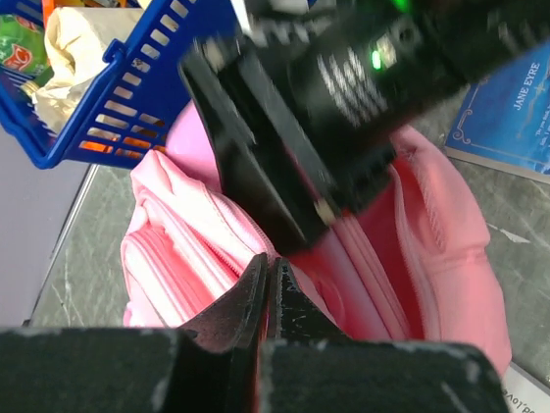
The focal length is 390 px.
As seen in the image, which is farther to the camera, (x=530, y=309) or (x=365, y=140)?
(x=530, y=309)

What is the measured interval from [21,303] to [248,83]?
737 mm

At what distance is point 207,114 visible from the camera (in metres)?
0.177

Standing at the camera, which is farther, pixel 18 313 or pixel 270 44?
pixel 18 313

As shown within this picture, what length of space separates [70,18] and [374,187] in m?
0.357

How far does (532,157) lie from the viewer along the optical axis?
326 mm

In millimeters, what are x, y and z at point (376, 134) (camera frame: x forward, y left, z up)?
(158, -42, 29)

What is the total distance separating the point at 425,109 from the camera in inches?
5.81

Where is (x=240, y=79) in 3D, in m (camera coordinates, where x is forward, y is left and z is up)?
(0.164, 0.014, 0.053)

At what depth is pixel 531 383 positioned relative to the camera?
0.320 metres

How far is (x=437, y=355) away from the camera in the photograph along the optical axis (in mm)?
32

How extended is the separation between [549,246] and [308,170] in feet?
0.971

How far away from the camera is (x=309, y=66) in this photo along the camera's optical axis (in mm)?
157

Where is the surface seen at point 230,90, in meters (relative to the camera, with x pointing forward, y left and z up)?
(0.165, 0.019, 0.049)

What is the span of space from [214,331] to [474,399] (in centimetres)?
5.6

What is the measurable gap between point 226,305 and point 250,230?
0.086 m

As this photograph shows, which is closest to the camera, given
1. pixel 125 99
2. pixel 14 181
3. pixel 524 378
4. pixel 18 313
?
pixel 524 378

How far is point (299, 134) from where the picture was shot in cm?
15.7

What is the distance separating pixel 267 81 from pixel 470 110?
28.1cm

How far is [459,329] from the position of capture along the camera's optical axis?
0.214m

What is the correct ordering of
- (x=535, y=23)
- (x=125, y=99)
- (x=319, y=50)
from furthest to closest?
(x=125, y=99), (x=319, y=50), (x=535, y=23)

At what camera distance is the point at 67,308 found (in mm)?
642

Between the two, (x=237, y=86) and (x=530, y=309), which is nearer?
(x=237, y=86)
